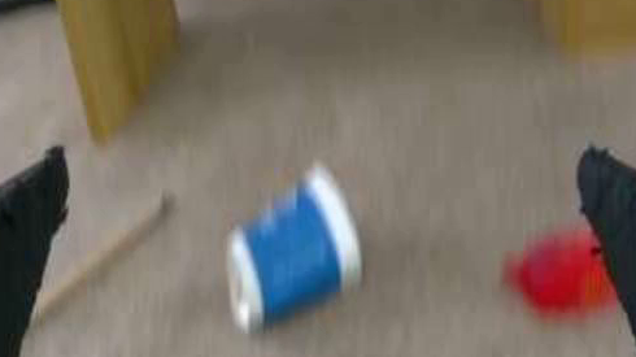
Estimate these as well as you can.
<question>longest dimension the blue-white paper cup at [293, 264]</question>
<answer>12.5 centimeters</answer>
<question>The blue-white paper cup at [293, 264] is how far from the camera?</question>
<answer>57.4 centimeters</answer>
